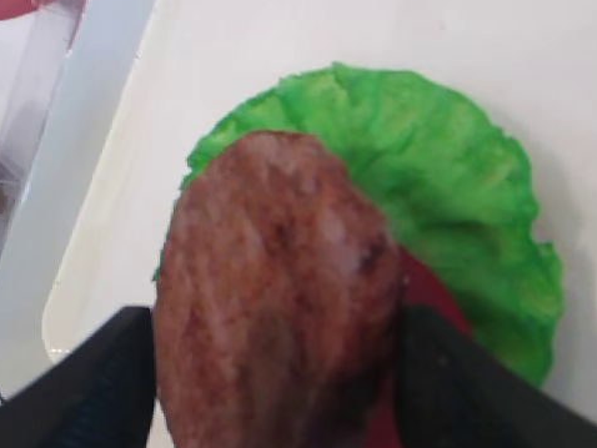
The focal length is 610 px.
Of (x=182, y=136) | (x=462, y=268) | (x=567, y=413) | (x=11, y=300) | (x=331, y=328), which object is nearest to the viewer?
(x=567, y=413)

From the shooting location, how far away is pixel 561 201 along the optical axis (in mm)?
154

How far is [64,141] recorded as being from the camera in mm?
249

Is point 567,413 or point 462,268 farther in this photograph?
point 462,268

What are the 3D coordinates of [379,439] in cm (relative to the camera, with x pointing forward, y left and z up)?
(13.3, -1.7, -4.7)

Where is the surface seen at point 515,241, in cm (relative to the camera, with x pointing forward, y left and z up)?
(14.0, -4.9, -0.4)

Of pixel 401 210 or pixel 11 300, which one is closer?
pixel 401 210

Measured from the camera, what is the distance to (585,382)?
0.151 metres

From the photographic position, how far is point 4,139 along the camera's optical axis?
29.0 centimetres

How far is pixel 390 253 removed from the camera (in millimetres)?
110

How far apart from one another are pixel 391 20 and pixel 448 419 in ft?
0.416

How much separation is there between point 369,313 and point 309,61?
0.115 metres

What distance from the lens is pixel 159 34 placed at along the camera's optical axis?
24.3 centimetres

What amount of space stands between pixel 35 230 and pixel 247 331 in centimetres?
18.2

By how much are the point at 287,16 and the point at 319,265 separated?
125mm

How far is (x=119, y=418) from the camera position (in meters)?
0.097

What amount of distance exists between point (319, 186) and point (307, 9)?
0.110m

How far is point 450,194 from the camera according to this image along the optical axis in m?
0.150

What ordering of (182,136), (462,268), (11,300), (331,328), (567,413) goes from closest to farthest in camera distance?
(567,413) < (331,328) < (462,268) < (182,136) < (11,300)

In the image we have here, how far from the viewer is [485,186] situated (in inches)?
5.72

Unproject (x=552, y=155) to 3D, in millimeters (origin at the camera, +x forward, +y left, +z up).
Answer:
(156, -64, 17)

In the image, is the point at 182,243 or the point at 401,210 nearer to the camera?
the point at 182,243

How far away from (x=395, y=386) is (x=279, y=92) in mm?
95
